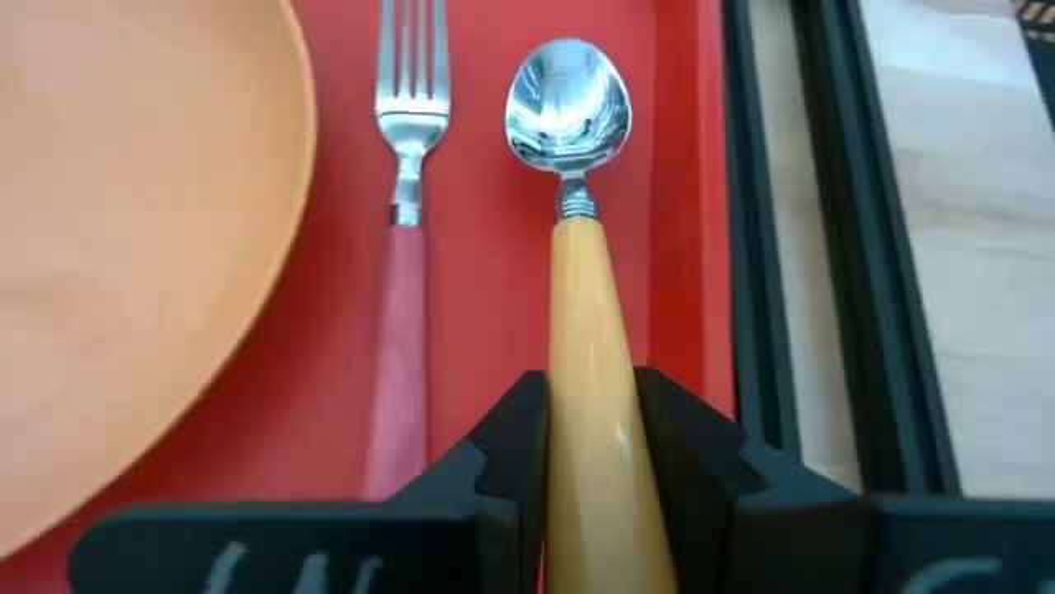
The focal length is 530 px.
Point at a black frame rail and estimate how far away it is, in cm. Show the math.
Pixel: (833, 215)
Endpoints: (830, 257), (907, 241)
Span in the image = sqrt((907 - 830)**2 + (257 - 241)**2) = 79 px
Actual span ~ 2.9 cm
Depth = focal length * actual span / span in the image = 530 * 2.9 / 79 = 19.5 cm
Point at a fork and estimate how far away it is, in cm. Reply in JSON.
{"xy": [404, 248], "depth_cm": 17.4}
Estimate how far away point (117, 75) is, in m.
0.18
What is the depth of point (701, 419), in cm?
7.9
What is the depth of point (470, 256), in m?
0.18
